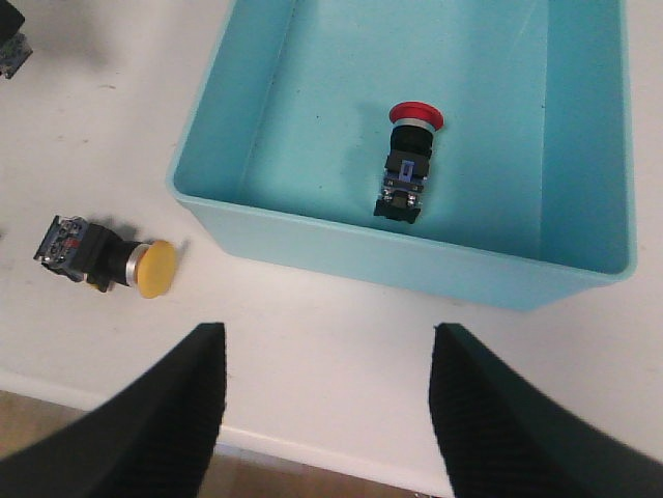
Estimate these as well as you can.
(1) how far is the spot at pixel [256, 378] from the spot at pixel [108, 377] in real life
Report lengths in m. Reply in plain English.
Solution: The spot at pixel [108, 377] and the spot at pixel [256, 378] are 0.096m apart.
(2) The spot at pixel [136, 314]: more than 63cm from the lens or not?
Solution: Nope
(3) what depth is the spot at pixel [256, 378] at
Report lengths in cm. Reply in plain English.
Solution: The spot at pixel [256, 378] is at a depth of 33.8cm.
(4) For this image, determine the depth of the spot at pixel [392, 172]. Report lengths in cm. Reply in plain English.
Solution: The camera sees the spot at pixel [392, 172] at a depth of 36.4cm.
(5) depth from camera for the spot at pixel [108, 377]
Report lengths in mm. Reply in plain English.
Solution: The z-distance from the camera to the spot at pixel [108, 377] is 336mm.
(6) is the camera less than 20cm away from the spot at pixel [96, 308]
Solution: Nope
